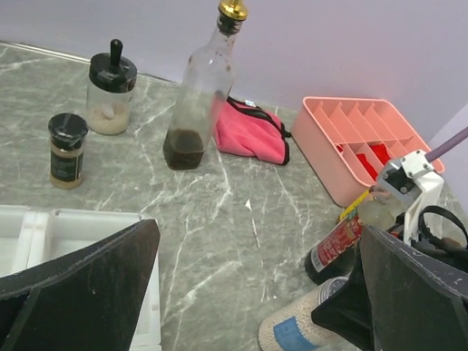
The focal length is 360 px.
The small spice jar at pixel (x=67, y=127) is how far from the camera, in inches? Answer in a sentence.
Looking through the camera, the small spice jar at pixel (x=67, y=127) is about 16.1 inches away.

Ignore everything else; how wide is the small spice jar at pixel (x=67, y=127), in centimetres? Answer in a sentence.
Edge to edge, the small spice jar at pixel (x=67, y=127) spans 3.5 centimetres.

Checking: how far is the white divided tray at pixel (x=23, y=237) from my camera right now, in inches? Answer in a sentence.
The camera sees the white divided tray at pixel (x=23, y=237) at a depth of 13.4 inches.

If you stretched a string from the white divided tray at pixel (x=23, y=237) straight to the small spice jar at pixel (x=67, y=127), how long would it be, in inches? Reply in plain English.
Straight-line distance, the white divided tray at pixel (x=23, y=237) to the small spice jar at pixel (x=67, y=127): 5.4 inches.

